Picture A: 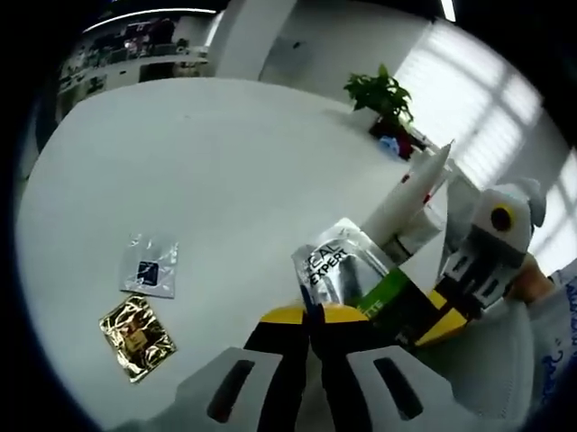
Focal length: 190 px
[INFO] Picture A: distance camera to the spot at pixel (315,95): 117 cm
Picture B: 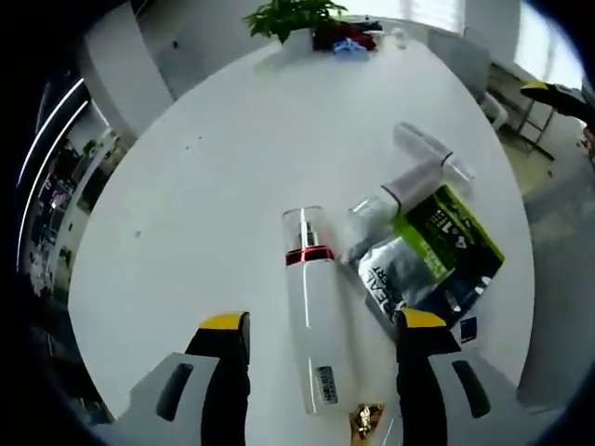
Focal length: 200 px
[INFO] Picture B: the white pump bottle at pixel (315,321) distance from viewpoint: 13 cm
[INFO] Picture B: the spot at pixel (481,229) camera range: 16 cm
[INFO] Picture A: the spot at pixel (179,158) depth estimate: 24 cm
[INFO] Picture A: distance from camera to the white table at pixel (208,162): 26 cm
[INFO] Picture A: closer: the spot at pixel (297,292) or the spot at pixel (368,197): the spot at pixel (297,292)
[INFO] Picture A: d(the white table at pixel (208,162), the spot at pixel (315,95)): 124 cm
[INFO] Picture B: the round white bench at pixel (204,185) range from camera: 26 cm
